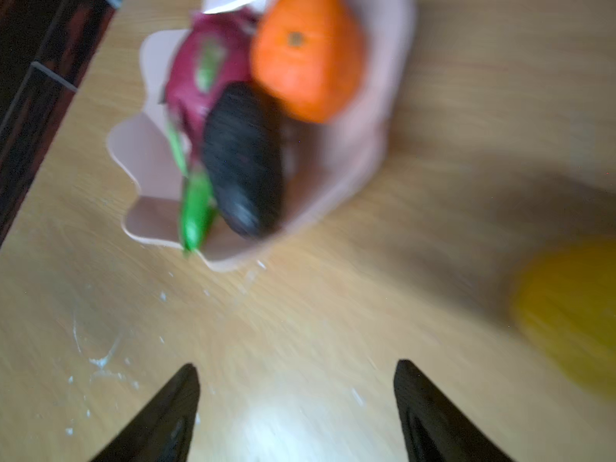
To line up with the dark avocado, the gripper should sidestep left.
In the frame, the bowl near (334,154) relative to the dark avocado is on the right.
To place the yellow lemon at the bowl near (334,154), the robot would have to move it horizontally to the left in the image.
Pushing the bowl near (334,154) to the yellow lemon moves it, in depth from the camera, closer
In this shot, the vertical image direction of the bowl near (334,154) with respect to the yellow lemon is up.
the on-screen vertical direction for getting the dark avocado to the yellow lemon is down
